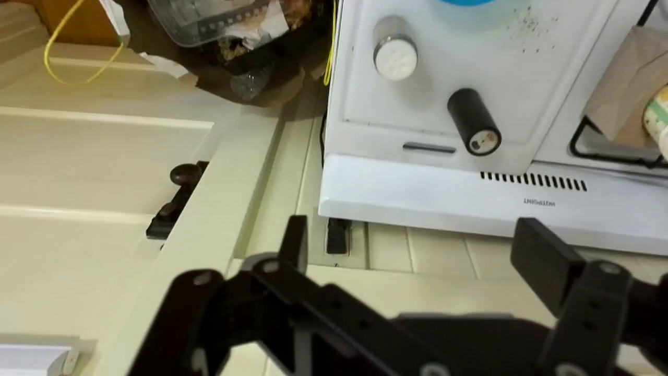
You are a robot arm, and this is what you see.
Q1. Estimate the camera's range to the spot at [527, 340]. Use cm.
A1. I'd say 8.8 centimeters.

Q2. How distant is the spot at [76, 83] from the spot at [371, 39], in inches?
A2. My estimate is 41.7 inches.

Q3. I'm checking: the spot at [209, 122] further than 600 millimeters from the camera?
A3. Yes

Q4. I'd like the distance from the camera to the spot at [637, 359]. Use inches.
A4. Roughly 16.3 inches from the viewpoint.

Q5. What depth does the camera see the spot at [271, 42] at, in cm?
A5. Approximately 63.8 centimeters.

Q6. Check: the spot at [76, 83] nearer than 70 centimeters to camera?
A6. No

